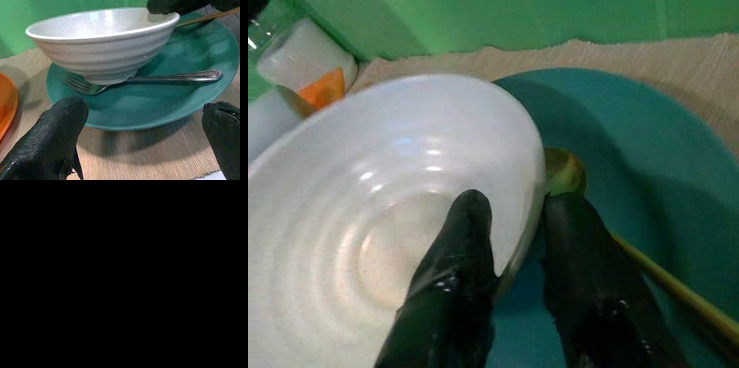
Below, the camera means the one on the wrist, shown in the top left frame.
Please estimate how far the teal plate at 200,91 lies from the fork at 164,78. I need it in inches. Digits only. 1.6
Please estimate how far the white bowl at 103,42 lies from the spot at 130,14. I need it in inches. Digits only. 5.2
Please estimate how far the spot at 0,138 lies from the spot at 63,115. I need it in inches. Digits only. 6.5
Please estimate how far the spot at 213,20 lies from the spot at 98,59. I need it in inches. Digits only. 6.3
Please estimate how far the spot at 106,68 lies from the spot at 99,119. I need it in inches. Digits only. 1.8
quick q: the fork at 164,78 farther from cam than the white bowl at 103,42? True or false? True
